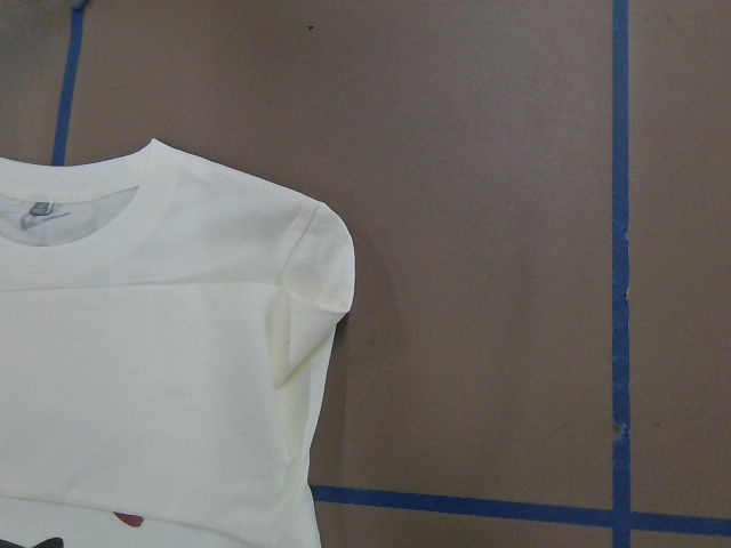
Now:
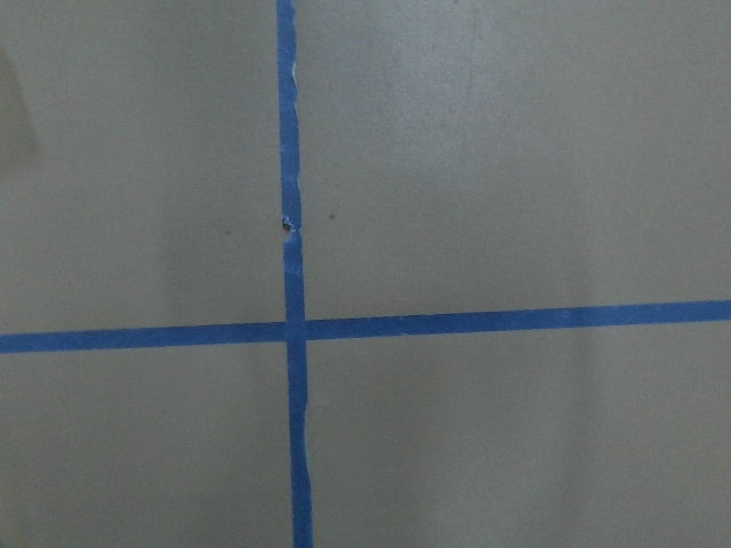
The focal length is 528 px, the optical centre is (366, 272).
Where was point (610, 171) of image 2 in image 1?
out of view
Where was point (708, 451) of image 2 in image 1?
out of view
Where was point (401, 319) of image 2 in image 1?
[717, 521]
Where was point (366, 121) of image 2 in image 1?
[689, 344]
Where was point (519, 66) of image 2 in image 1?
out of view
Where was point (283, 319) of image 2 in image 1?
[611, 508]
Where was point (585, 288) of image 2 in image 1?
out of view
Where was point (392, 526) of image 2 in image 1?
out of view
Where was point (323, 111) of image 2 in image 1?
[652, 331]
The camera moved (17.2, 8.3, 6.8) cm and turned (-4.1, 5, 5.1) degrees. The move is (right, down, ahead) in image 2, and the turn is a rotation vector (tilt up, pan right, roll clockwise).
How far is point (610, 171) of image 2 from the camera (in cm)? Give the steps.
Match in image 1: out of view, so can't triangulate
Depth by eye: about 26.8 cm
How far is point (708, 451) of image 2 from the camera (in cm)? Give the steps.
Match in image 1: out of view, so can't triangulate
Depth by eye: about 25.7 cm
